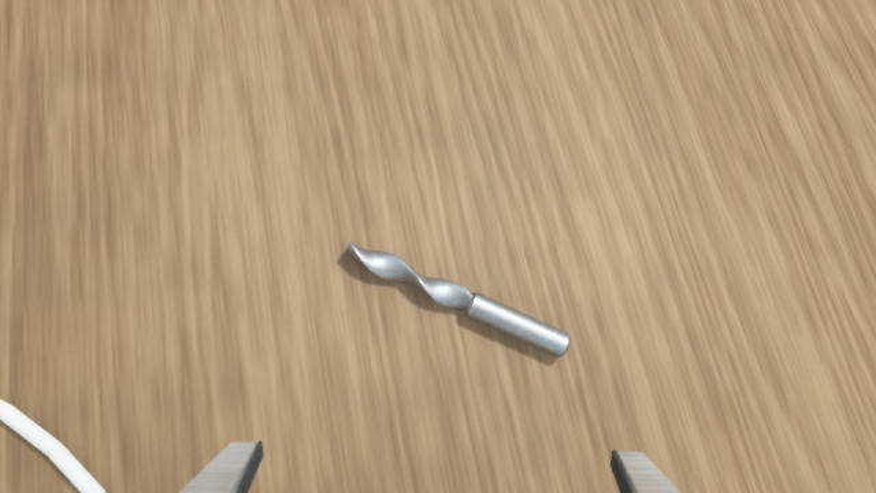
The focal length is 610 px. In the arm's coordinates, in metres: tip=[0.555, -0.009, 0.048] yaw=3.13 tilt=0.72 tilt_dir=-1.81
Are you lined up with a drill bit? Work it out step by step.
Drill bit: pixel (466, 301)
Going straight down, the gripper lands at: (395, 456)
Gap right in the picture ≈ 0.023 m
Gap up in the picture ≈ 0.056 m
Picture right, in the arm's axes = (cos(yaw), sin(yaw)) = (cos(3.13), sin(3.13)) = (-1.000, 0.012)
Picture up, in the arm's axes = (-sin(yaw), cos(yaw)) = (-0.012, -1.000)
Move = gap right × picture right + gap up × picture up = 0.023 × (-1.000, 0.012) + 0.056 × (-0.012, -1.000) = (-0.024, -0.056) m
Target = tip + move = (0.555, -0.009) + (-0.024, -0.056) = (0.531, -0.065) m
Length of the move = √((-0.024)² + (-0.056)²) = 0.061 m
Lined up (within 0.02 m)? 0.061 ≥ 0.02, so no
